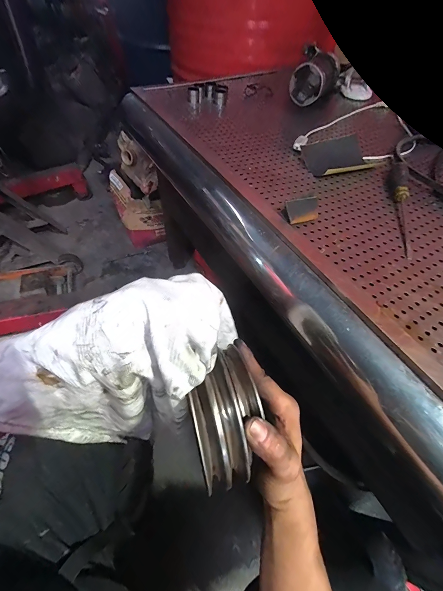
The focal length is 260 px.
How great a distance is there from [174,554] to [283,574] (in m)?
0.57

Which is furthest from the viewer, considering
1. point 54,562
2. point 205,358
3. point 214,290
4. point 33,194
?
point 33,194

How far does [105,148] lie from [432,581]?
2.26m

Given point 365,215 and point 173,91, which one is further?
point 173,91

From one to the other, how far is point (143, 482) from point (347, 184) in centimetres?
80.2

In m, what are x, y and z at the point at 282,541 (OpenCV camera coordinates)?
(0.055, 0.222, 0.234)

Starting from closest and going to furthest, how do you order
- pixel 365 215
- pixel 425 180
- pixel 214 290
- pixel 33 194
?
pixel 214 290, pixel 365 215, pixel 425 180, pixel 33 194

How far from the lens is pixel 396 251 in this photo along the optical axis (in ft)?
1.29

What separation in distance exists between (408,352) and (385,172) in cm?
43.5

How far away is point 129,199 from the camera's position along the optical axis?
3.509 ft

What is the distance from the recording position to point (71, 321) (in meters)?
0.20

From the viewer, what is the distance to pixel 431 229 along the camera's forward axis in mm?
435

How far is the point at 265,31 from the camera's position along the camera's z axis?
0.85 metres

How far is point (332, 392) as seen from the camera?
27.99 inches

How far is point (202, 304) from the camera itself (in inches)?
8.24

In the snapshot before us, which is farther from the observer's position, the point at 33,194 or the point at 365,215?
the point at 33,194

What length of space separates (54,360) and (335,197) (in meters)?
0.49

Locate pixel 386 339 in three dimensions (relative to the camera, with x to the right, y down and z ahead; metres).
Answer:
(0.180, 0.048, 0.284)

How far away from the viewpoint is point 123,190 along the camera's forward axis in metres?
1.22

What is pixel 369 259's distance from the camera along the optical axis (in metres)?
0.38

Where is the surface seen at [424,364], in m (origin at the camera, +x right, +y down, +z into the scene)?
(0.205, 0.069, 0.262)

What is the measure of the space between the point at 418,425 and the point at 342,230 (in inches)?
11.02
